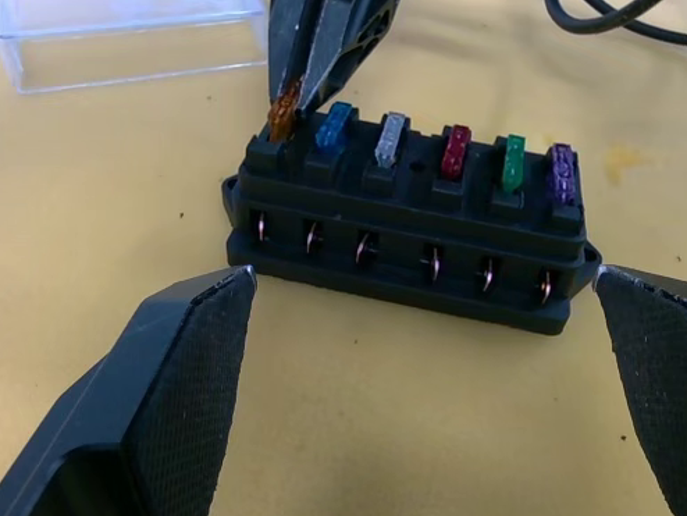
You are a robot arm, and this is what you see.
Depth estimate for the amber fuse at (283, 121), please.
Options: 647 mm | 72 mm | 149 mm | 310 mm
149 mm
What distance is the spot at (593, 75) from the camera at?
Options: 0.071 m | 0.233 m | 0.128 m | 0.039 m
0.233 m
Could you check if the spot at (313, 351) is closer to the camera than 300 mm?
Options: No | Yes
Yes
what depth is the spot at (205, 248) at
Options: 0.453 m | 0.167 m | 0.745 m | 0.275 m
0.167 m
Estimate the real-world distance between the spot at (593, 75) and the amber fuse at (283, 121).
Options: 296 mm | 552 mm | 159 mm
159 mm
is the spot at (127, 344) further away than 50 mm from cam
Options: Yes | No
Yes
